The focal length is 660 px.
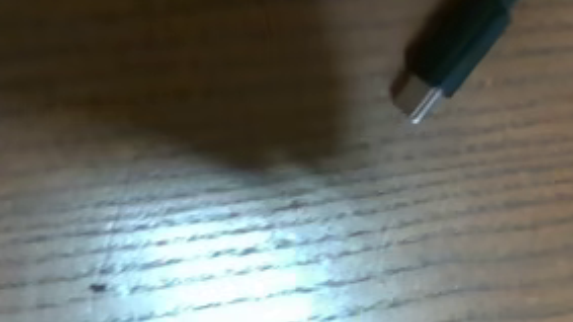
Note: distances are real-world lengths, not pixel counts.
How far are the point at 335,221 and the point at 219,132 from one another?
28 millimetres

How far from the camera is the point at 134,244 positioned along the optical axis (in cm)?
12.4

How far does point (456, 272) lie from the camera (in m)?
0.136

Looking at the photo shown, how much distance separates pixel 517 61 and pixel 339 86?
0.035 m

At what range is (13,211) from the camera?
4.68 inches

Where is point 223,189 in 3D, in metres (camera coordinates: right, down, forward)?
(-0.011, 0.005, 0.123)

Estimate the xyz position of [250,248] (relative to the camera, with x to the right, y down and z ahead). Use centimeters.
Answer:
(-0.6, 1.7, 12.7)

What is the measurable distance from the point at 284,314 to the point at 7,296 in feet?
0.163

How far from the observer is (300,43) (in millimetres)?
116

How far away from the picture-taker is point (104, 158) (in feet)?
0.388

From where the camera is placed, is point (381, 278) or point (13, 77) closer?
point (13, 77)

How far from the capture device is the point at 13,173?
0.384 ft

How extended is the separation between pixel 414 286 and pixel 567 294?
39 mm

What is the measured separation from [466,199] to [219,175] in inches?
1.94

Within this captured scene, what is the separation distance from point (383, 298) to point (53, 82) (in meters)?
0.073

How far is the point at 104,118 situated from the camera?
0.380 feet

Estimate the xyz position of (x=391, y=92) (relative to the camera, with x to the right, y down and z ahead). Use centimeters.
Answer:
(2.0, -1.3, 12.1)

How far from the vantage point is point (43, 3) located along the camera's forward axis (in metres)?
0.109

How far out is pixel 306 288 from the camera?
132mm
